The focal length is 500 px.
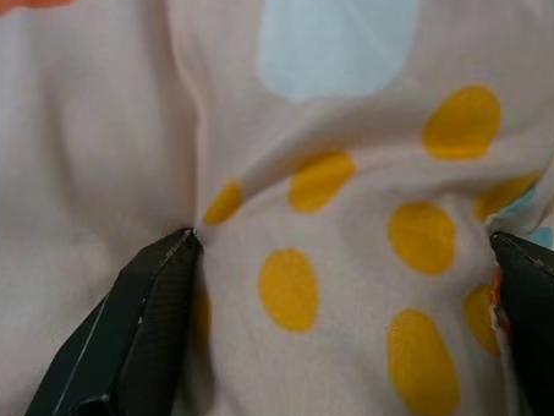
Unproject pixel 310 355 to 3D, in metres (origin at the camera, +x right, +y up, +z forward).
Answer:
(0.005, -0.024, 0.080)

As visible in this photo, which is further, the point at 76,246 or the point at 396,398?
the point at 76,246

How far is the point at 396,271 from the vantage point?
8.2cm

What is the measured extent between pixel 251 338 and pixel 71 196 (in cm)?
4.4

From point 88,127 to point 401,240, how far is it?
64 mm

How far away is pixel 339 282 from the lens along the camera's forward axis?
82 mm

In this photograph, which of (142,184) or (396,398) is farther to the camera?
(142,184)

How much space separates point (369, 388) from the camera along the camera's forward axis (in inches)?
2.99

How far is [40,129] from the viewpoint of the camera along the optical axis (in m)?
0.10

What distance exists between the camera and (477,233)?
92mm

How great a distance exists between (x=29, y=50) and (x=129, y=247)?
0.145 ft

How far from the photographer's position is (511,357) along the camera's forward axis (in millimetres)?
90

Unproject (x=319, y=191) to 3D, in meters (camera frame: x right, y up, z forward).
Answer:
(0.008, 0.003, 0.091)

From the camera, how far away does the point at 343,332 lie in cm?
8.0

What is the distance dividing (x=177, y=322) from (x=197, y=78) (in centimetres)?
4.8

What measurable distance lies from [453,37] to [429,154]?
0.02 meters

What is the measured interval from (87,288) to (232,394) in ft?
0.11

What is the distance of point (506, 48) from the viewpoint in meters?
0.09

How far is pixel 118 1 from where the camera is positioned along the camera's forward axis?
10.1cm

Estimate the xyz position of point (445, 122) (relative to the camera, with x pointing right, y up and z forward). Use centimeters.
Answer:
(3.1, 1.6, 8.9)
